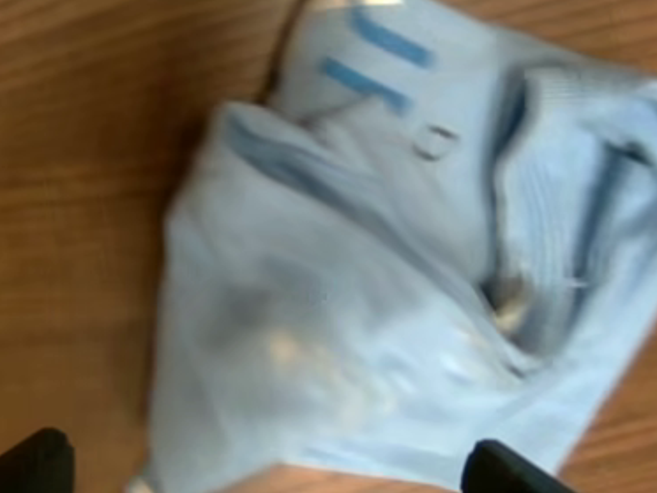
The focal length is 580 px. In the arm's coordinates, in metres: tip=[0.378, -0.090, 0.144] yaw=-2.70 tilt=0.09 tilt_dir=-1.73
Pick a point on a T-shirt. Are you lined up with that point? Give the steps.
T-shirt: pixel (414, 292)
Spot straight below the gripper: (254, 226)
Gap right in the image ≈ 0.060 m
Gap up in the image ≈ -0.024 m
Image right, in the arm's axes = (cos(yaw), sin(yaw)) = (cos(-2.70), sin(-2.70)) = (-0.904, -0.427)
Image up, in the arm's axes = (-sin(yaw), cos(yaw)) = (0.427, -0.904)
Move = gap right × image right + gap up × image up = 0.060 × (-0.904, -0.427) + (-0.024) × (0.427, -0.904) = (-0.064, -0.004) m
Target = tip + move = (0.378, -0.090) + (-0.064, -0.004) = (0.314, -0.094) m
Length of the move = √((-0.064)² + (-0.004)²) = 0.064 m
Lined up (within 0.02 m)? 0.064 ≥ 0.02, so no
